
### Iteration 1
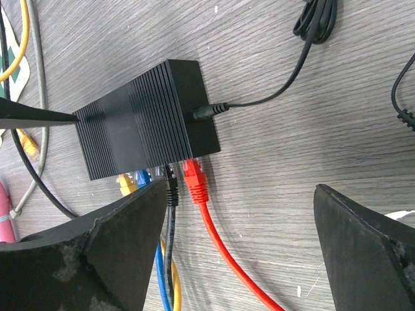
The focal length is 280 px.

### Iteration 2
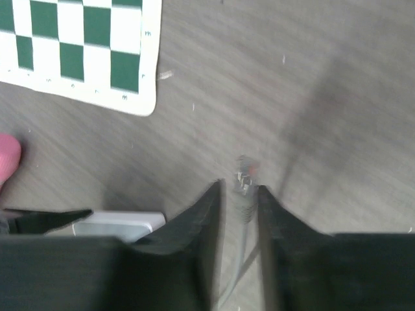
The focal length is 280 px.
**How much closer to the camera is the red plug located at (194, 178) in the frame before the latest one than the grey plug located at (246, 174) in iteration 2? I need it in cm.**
4.1 cm

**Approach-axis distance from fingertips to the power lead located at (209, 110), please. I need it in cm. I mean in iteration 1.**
5.5 cm

